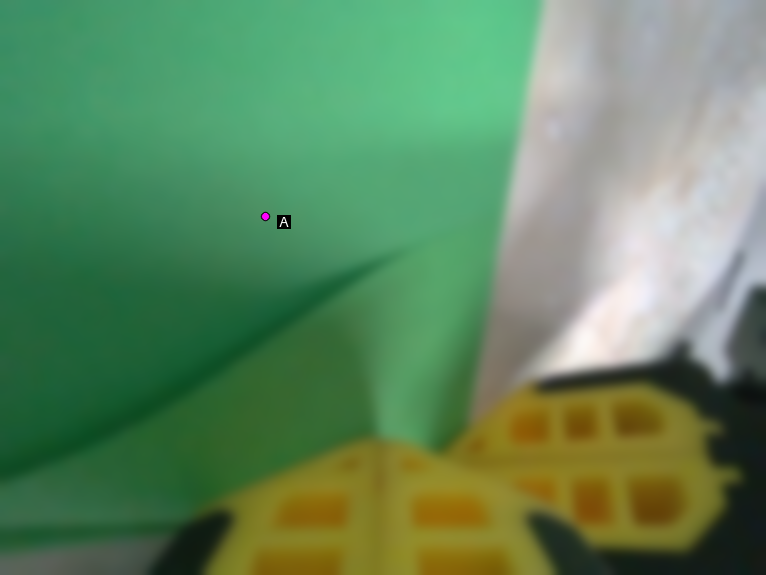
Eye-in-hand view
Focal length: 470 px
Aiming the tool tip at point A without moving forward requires 0.015 m left and 0.054 m up.
